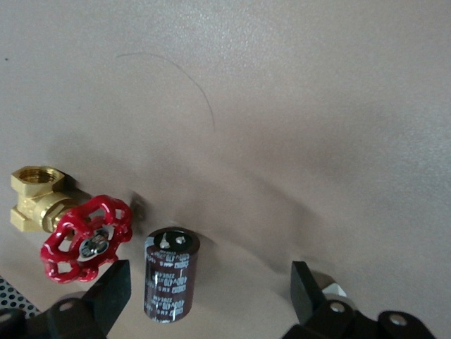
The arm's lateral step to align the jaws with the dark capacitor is 2.0 cm to the left.
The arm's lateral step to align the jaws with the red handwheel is 5.9 cm to the left.
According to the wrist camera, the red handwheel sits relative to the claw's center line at 3.4 cm up.
